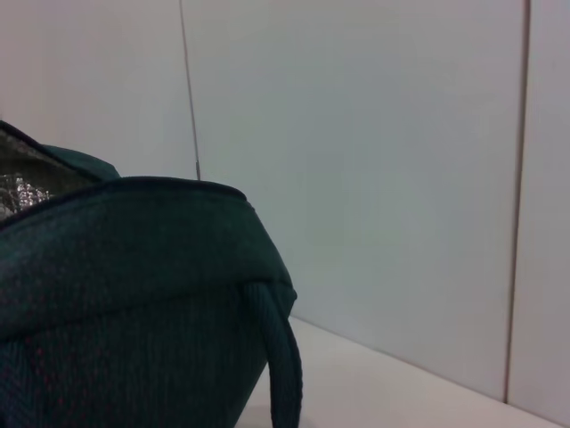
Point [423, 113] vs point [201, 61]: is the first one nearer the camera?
yes
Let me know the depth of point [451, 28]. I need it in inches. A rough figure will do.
approximately 14 inches
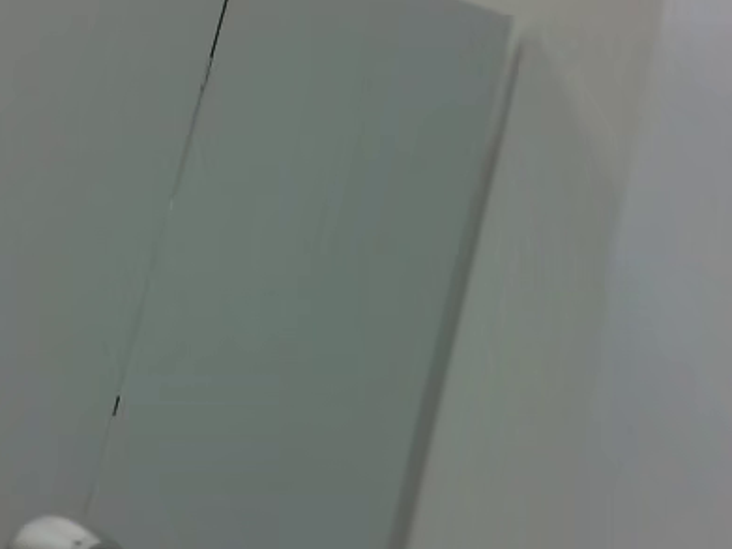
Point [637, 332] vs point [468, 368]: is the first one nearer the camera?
yes
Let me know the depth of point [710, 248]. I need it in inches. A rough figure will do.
approximately 33 inches
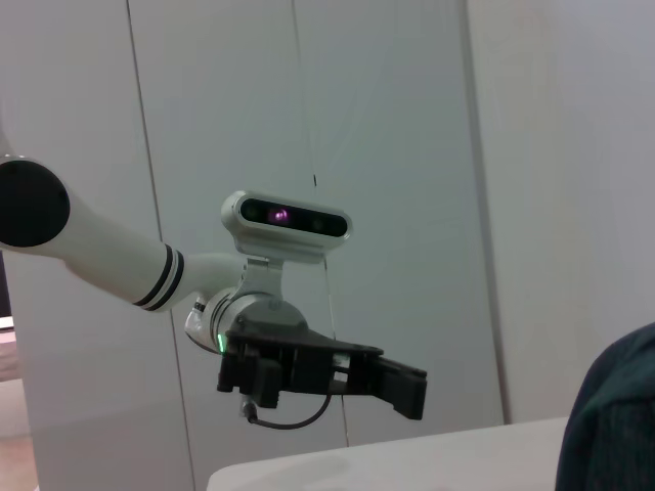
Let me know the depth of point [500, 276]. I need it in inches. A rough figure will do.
approximately 52 inches
